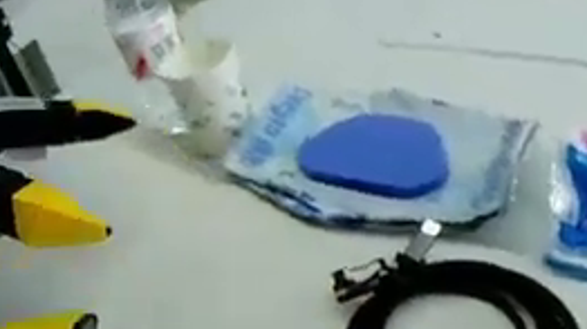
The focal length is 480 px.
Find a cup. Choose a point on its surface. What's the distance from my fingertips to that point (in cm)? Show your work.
Where the fingertips would meet: pixel (399, 308), depth ≈ 12.8 cm
Cup: pixel (198, 95), depth ≈ 34.5 cm
Forward = object depth - fingertip depth = 34.5 - 12.8 = 21.7 cm
Right of the fingertips ≈ -13.4 cm
Down from the fingertips ≈ -7.0 cm
Straight-line distance = √(forward² + right² + down²) = √(21.7² + (-13.4)² + (-7.0)²) = 26.4 cm
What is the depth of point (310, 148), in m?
0.35
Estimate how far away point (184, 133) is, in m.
0.43
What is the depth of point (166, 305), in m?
0.26
